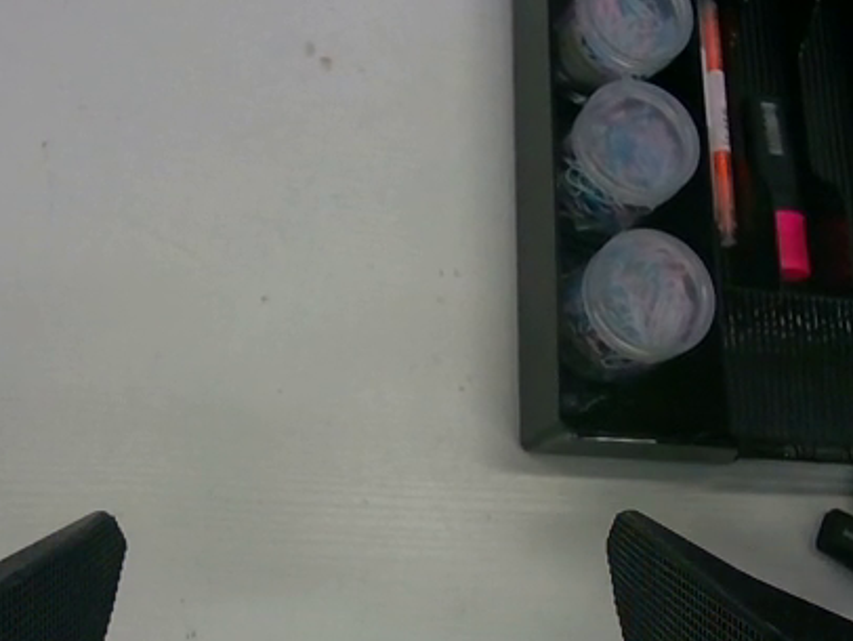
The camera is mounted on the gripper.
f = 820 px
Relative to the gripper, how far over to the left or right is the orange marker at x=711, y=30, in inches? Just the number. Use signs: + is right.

+7.2

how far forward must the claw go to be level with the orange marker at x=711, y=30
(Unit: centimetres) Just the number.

38.6

